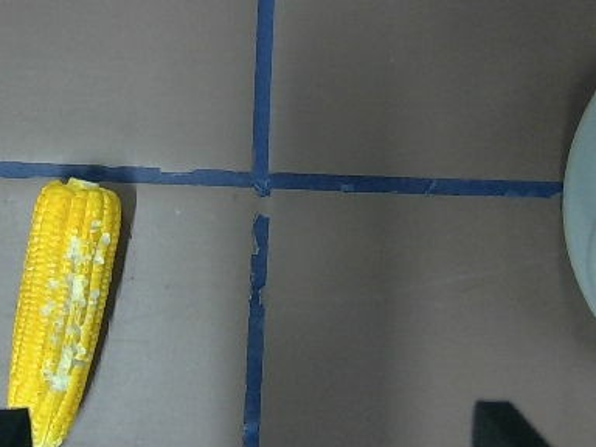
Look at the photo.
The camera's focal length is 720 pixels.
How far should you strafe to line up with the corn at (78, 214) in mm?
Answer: left: 76 mm
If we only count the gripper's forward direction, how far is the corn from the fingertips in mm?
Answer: approx. 245 mm
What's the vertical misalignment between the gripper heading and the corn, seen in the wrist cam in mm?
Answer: up: 3 mm
